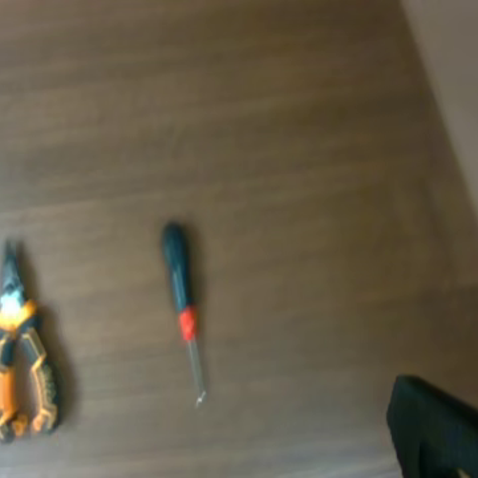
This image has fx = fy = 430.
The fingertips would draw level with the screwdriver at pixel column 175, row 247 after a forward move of 10 inches.
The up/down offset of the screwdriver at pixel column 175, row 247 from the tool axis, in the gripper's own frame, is 4 inches down.
